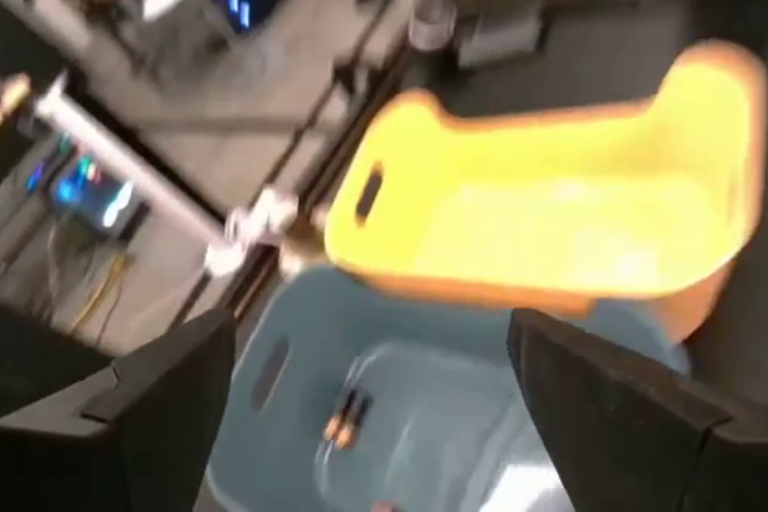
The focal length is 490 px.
Q: Where does the blue bin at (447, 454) sit, left or right, with respect to the gripper?
A: To reach the blue bin, the hand has to go right.
Q: Distance the end effector must still advance to draw even with the blue bin (inches)? A rough figure will do.
A: To be level with the blue bin, the gripper must still advance 8 inches.
